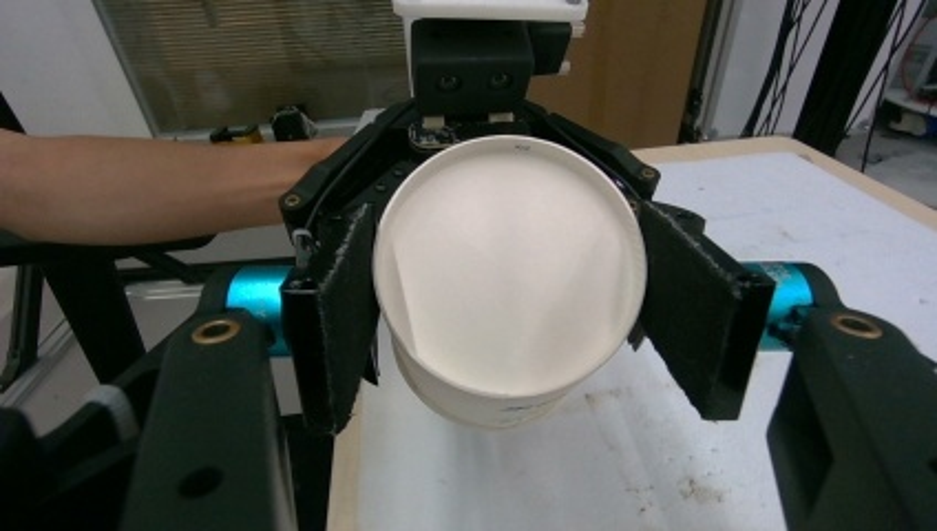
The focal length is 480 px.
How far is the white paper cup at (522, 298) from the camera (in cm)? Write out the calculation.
Physical span ≈ 5.5 cm
Endpoints: (413, 173), (589, 375)
Span in pixels = √((589 − 413)² + (375 − 173)²) = 268 px
Depth = focal length × physical span / span in pixels = 480 × 5.5 / 268 = 9.9 cm
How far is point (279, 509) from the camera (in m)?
0.046
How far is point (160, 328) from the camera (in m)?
1.440
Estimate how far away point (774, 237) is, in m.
0.434
